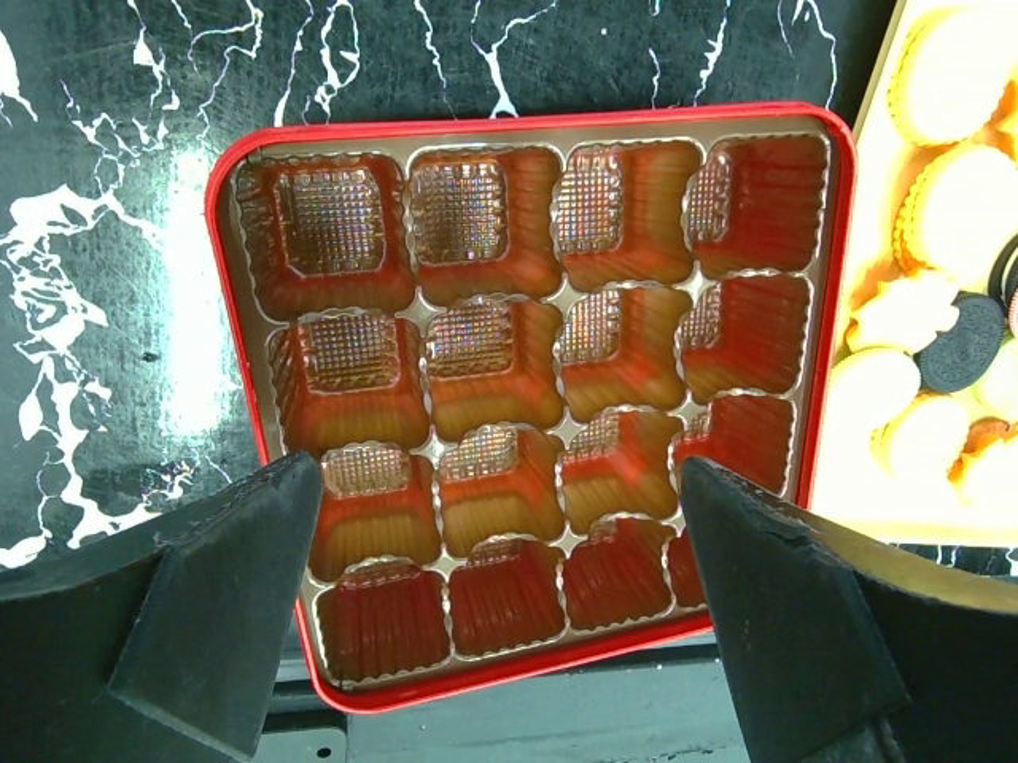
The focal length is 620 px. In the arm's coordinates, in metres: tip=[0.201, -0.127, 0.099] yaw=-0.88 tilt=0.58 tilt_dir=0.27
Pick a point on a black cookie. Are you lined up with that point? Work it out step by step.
Black cookie: at (959, 356)
Going straight down, the gripper lands at: (445, 362)
Gap right in the image ≈ 0.230 m
Gap up in the image ≈ -0.009 m
Image right, in the arm's axes = (cos(yaw), sin(yaw)) = (cos(-0.88), sin(-0.88)) = (0.637, -0.771)
Image up, in the arm's axes = (-sin(yaw), cos(yaw)) = (0.771, 0.637)
Move = gap right × image right + gap up × image up = 0.230 × (0.637, -0.771) + (-0.009) × (0.771, 0.637) = (0.140, -0.183) m
New position = tip + move = (0.201, -0.127) + (0.140, -0.183) = (0.341, -0.310) m
Distance to move = √(0.140² + (-0.183)²) = 0.230 m
Lined up (within 0.02 m)? 0.230 ≥ 0.02, so no
